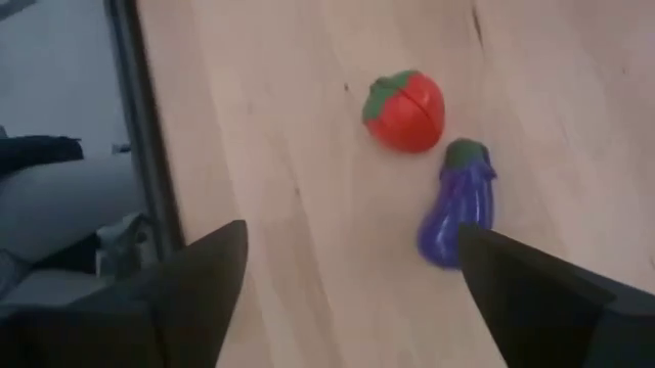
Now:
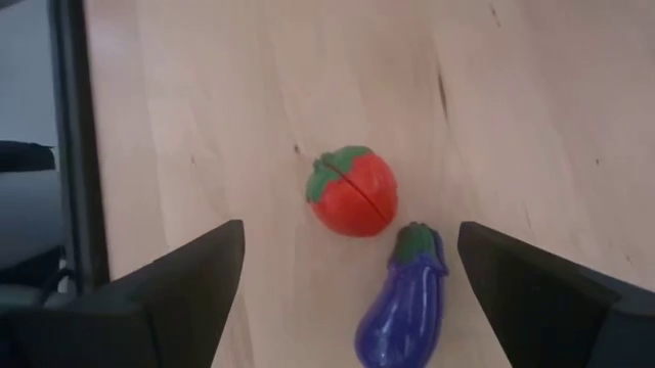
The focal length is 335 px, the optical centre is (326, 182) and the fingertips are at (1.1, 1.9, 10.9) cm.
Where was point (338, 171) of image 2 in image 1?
[395, 87]
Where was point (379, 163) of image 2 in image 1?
[430, 81]
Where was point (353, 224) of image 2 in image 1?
[408, 139]
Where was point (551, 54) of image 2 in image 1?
out of view
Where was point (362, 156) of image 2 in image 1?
[416, 76]
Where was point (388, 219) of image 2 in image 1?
[438, 134]
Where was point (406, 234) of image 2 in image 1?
[456, 147]
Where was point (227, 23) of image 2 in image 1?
out of view
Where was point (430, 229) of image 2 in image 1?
[476, 141]
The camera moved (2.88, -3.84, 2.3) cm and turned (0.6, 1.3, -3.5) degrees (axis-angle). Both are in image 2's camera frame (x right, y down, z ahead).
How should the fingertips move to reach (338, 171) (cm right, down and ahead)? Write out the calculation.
In image 1: (395, 87)
Lens distortion: small
With the camera's turn undone = (395, 87) rotated by (-0.6, -1.3, 3.5) degrees = (392, 95)
Parallax in y = 95 - 171 = -76 px
Pixels from centre = 95 - 182 = -87 px
Depth = (focal length * move down - pixels from centre * move ahead) / parallax = (335 * (-3.84) - (-87) * 2.3) / (-76) = (-1286.4 - (-200.1)) / (-76) = -1086.3 / (-76) = 14.3 cm
Right of the camera = (x - centre x) * depth / focal length = (338 - 326) * 14.3 / 335 = 0.5 cm
Down from the camera = (y - centre y) * depth / focal length = (171 - 182) * 14.3 / 335 = -0.5 cm
Offset = (right, down, depth) - fingertips = (0.5, -0.5, 14.3) - (1.1, 1.9, 10.9) = (-0.6, -2.4, 3.4) cm
Would the fingertips close on that exact spot? no
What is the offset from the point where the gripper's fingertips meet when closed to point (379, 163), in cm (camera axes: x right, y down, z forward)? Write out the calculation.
In image 1: (430, 81)
Lens distortion: small
With the camera's turn undone = (430, 81) rotated by (-0.6, -1.3, 3.5) degrees = (427, 92)
Parallax in y = 92 - 163 = -71 px
Pixels from centre = 92 - 182 = -90 px
Depth = (focal length * move down - pixels from centre * move ahead) / parallax = (335 * (-3.84) - (-90) * 2.3) / (-71) = (-1286.4 - (-207)) / (-71) = -1079.4 / (-71) = 15.2 cm
Right of the camera = (x - centre x) * depth / focal length = (379 - 326) * 15.2 / 335 = 2.4 cm
Down from the camera = (y - centre y) * depth / focal length = (163 - 182) * 15.2 / 335 = -0.9 cm
Offset = (right, down, depth) - fingertips = (2.4, -0.9, 15.2) - (1.1, 1.9, 10.9) = (1.3, -2.8, 4.3) cm
Would the fingertips close on that exact spot? no
